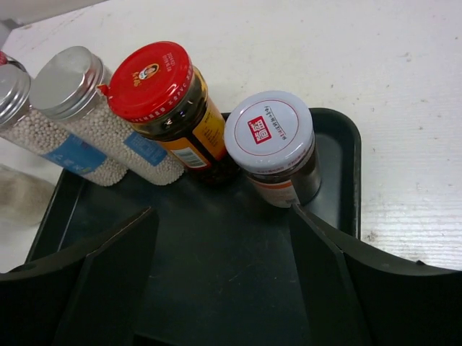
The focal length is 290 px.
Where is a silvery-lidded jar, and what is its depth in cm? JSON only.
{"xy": [65, 95], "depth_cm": 19.2}
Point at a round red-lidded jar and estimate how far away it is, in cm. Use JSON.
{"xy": [157, 91], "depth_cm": 18.2}
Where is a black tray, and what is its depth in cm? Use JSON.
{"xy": [224, 287], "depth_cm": 25.4}
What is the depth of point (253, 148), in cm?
18.9
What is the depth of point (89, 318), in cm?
7.8
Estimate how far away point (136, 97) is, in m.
0.187
